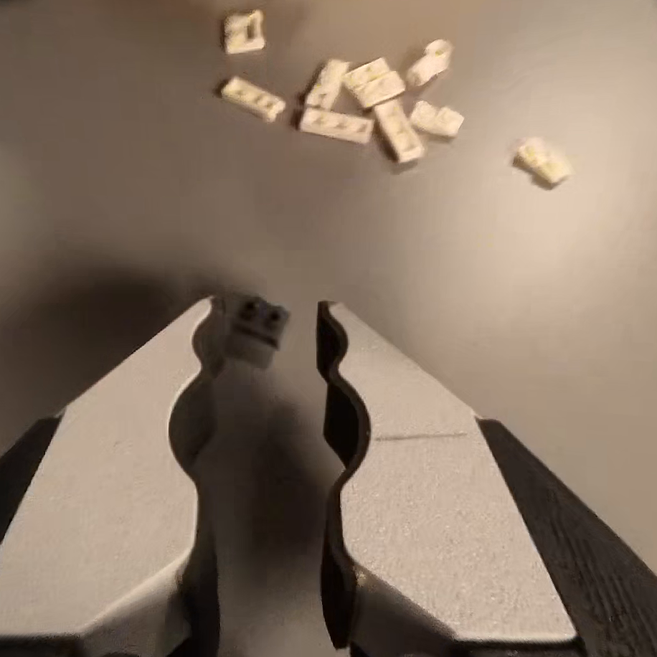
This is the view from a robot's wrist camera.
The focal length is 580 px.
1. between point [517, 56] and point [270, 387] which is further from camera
point [517, 56]
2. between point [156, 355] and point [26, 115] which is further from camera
point [26, 115]
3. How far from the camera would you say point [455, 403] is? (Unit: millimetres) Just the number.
101
